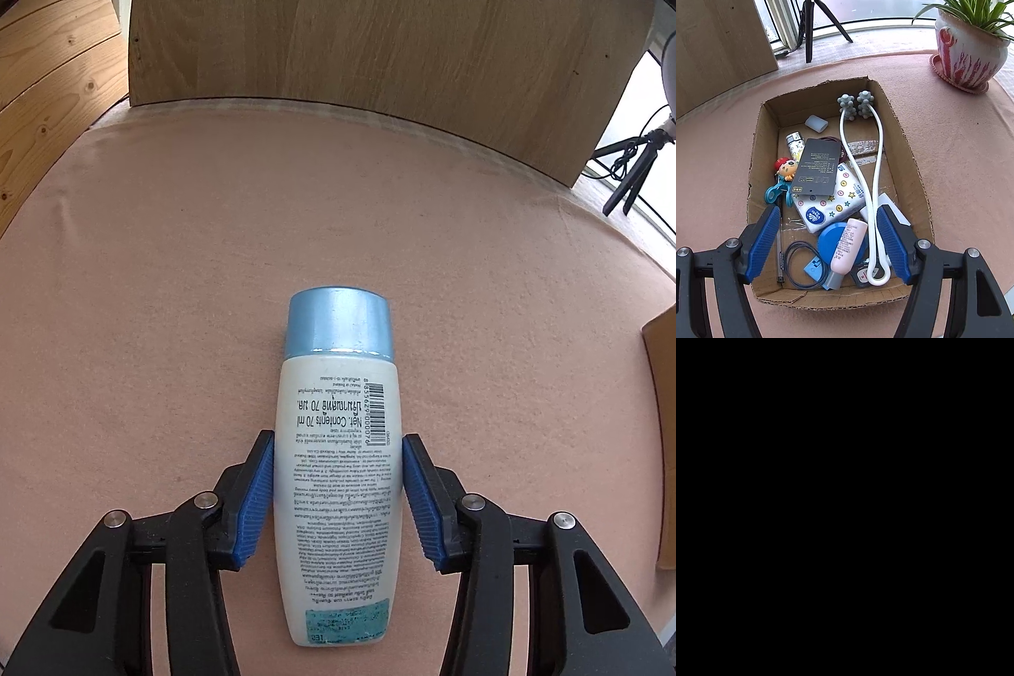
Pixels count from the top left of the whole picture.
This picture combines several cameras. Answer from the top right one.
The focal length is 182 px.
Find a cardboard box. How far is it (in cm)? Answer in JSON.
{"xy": [756, 168], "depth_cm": 19.9}
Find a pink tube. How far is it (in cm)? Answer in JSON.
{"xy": [847, 247], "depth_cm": 14.8}
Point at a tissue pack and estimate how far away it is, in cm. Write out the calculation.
Location: (833, 203)
Edge pixels: (799, 214), (859, 182)
Size in the image = √((859 - 799)² + (214 - 182)²) = 68 px
Actual size ≈ 7.2 cm
Depth = focal length · actual size / size in the image = 182 · 7.2 / 68 = 19.3 cm
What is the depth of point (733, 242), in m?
0.070
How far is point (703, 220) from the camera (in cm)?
23.9
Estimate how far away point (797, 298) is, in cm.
13.2
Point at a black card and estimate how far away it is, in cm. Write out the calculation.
Location: (816, 170)
Edge pixels: (798, 164), (837, 171)
Size in the image = √((837 - 798)² + (171 - 164)²) = 40 px
Actual size ≈ 4.7 cm
Depth = focal length · actual size / size in the image = 182 · 4.7 / 40 = 21.4 cm
